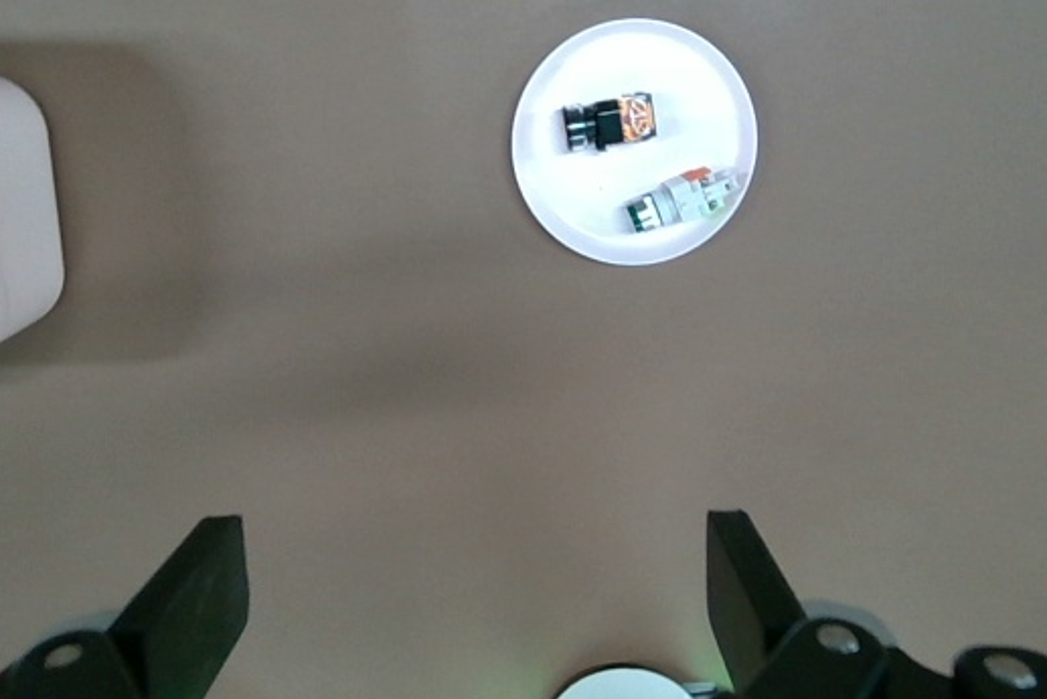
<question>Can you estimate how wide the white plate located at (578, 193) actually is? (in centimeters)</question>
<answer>Approx. 18.4 cm</answer>
